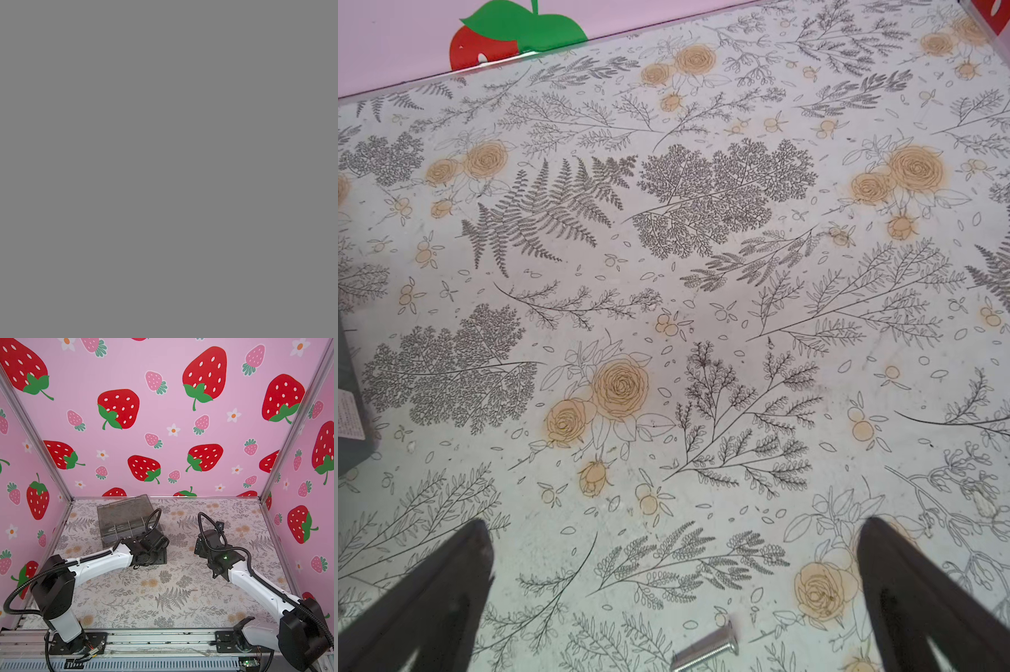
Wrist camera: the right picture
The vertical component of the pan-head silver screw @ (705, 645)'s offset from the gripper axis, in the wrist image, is 148 millimeters down.
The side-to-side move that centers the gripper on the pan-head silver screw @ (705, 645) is 16 millimeters right.
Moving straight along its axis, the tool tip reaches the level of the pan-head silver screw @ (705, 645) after 50 millimeters.
